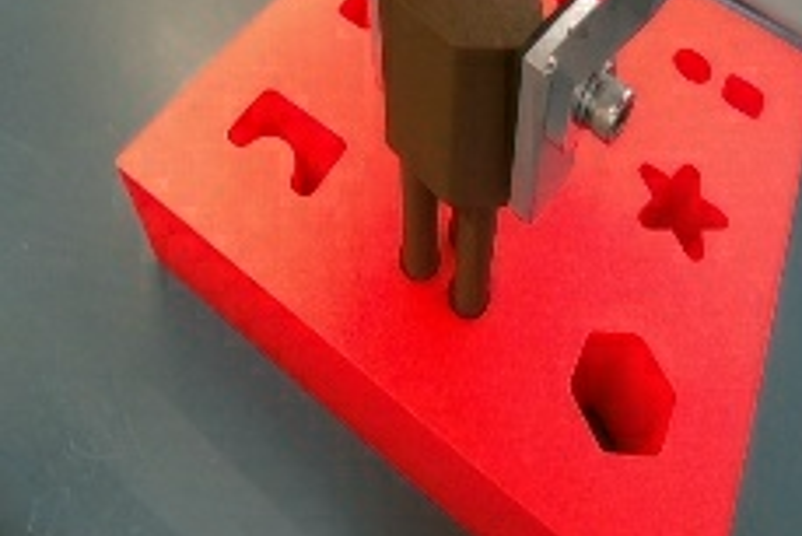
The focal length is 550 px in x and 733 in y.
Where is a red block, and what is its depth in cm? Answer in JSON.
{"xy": [260, 215], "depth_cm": 19.6}
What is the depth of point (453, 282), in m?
0.182
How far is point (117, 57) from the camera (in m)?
0.289
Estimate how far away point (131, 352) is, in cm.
22.0
